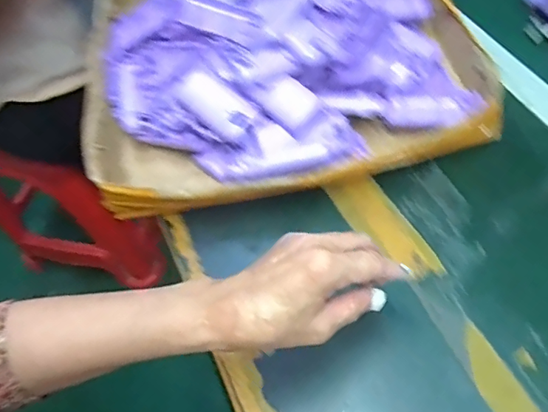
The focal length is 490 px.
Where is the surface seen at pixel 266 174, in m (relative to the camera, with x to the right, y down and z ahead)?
(-0.006, -0.029, 0.447)

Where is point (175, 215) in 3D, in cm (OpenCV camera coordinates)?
(-9.6, 0.9, 49.6)

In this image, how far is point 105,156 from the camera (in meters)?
0.534

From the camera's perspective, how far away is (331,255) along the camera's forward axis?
1.011ft

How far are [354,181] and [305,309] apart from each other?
192 mm

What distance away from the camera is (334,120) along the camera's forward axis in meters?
0.479

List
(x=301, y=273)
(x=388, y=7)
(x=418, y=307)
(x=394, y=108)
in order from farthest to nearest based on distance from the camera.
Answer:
1. (x=388, y=7)
2. (x=394, y=108)
3. (x=418, y=307)
4. (x=301, y=273)

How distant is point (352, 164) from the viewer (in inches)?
17.95

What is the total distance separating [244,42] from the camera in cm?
53.4

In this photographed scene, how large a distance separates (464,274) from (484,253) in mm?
30

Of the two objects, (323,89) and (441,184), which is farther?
(323,89)

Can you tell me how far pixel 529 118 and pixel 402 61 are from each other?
14.9cm

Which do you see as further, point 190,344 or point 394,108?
point 394,108

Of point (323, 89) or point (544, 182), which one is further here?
point (323, 89)

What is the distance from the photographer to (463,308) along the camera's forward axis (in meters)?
0.403

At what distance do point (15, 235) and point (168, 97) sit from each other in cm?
93.8

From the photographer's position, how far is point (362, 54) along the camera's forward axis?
1.708ft

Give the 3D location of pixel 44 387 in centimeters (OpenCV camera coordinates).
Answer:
(-14.8, 11.8, 33.8)

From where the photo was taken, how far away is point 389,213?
456 millimetres

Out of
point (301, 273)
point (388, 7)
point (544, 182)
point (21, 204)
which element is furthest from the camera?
point (21, 204)

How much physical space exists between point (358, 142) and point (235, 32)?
0.188 m

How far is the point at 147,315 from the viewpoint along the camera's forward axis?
1.049ft

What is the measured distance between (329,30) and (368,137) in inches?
5.00
